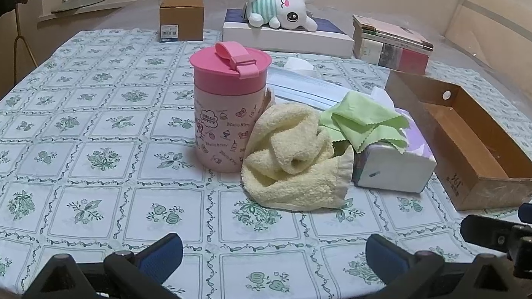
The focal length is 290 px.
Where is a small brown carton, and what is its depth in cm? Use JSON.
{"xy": [181, 19], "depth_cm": 65.9}
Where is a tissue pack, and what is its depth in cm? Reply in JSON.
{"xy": [396, 163], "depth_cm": 32.5}
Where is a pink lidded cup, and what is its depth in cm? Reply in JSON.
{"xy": [227, 105], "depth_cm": 29.4}
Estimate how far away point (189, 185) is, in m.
0.323
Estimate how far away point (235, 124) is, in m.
0.312
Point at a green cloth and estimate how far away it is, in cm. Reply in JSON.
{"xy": [362, 120], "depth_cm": 33.5}
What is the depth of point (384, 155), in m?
0.321
